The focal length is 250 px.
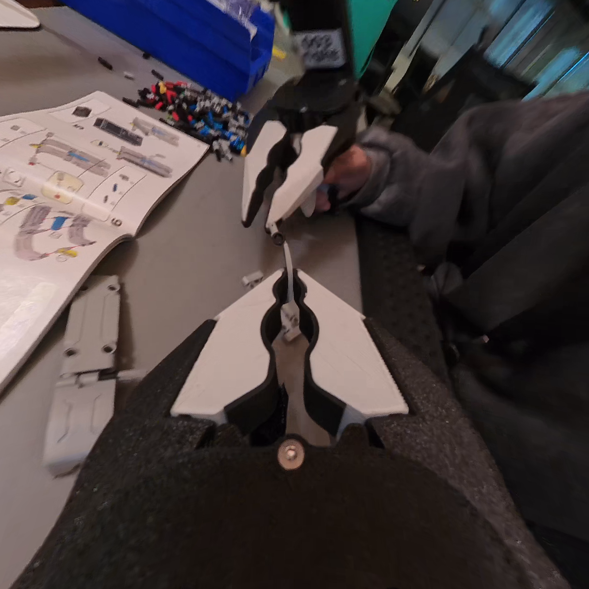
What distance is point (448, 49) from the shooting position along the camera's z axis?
469.2 centimetres

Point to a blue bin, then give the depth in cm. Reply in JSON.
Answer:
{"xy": [191, 32], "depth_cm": 35.9}

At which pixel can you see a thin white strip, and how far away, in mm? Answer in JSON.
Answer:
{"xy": [287, 259], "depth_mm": 144}

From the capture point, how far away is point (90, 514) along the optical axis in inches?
1.83

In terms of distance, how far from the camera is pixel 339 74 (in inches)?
8.56

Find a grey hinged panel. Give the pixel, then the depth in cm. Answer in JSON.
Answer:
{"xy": [89, 350], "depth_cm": 14.0}

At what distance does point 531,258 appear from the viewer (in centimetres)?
26.9

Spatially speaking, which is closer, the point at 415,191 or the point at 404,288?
the point at 404,288

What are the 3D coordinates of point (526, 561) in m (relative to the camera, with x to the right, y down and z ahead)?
(0.039, 0.045, 0.041)

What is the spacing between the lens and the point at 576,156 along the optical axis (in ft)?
0.859

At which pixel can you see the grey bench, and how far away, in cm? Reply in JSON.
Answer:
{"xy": [178, 255], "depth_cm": 21.8}

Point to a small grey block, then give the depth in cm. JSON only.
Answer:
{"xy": [290, 323], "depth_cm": 23.0}

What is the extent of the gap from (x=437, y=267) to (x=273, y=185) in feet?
0.986

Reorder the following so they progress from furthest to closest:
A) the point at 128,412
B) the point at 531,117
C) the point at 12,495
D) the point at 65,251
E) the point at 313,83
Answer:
the point at 531,117 > the point at 313,83 > the point at 65,251 > the point at 12,495 > the point at 128,412

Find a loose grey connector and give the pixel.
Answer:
[252,279]

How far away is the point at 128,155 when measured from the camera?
24.4cm

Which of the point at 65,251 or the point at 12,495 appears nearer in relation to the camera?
the point at 12,495

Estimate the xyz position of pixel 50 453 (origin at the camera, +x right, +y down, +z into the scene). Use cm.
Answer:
(-10.8, 7.0, 10.9)

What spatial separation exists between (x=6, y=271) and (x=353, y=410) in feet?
0.660

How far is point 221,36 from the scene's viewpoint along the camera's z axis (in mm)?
356

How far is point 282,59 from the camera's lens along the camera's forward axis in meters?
0.737

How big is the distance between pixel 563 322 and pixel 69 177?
45.0cm

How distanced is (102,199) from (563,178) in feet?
1.502
